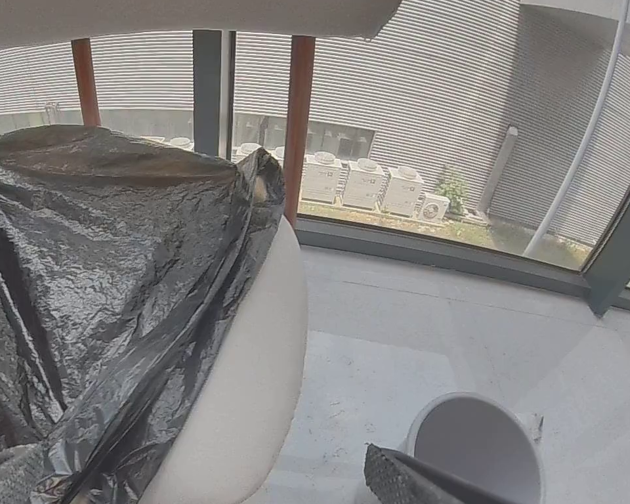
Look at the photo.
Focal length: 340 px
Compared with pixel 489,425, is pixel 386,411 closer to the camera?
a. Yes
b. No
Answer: b. No
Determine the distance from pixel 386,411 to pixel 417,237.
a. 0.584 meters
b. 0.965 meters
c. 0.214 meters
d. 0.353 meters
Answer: a. 0.584 meters
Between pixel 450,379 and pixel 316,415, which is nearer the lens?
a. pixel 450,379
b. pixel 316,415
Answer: b. pixel 316,415
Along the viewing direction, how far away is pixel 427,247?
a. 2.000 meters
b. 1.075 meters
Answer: b. 1.075 meters
